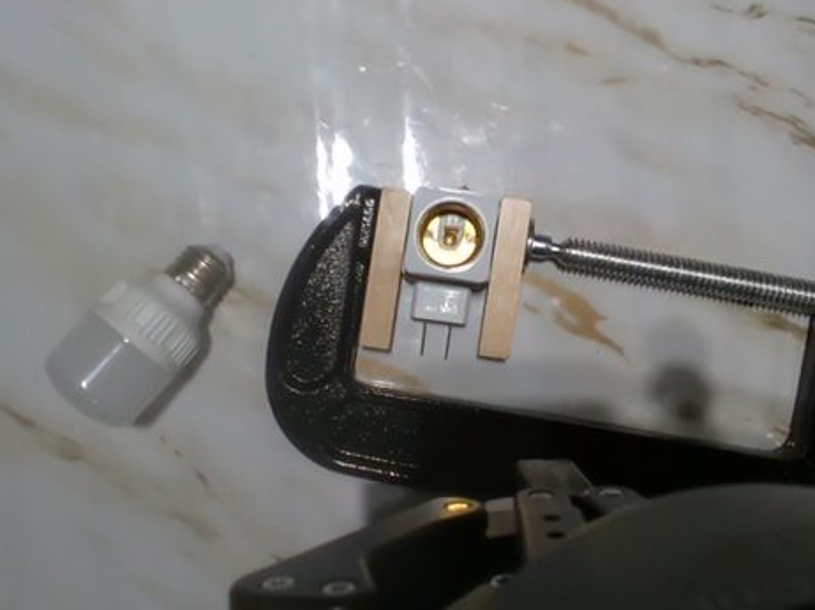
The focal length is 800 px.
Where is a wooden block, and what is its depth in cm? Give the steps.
Position in the image: (385, 274)
Opposite edges: (375, 347), (396, 188)
Size in pixels = √((396 − 375)² + (347 − 188)²) = 160 px
True size ≈ 7.5 cm
Distance from the camera = focal length × true size ÷ size in pixels = 800 × 7.5 ÷ 160 = 37.5 cm
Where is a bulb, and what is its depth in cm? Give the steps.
Position in the image: (134, 342)
Opposite edges: (73, 403), (225, 251)
Size in pixels = √((225 − 73)² + (403 − 251)²) = 215 px
True size ≈ 9.7 cm
Distance from the camera = focal length × true size ÷ size in pixels = 800 × 9.7 ÷ 215 = 36.1 cm
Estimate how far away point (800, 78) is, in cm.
39.1
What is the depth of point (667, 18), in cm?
39.1
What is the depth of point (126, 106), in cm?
39.3
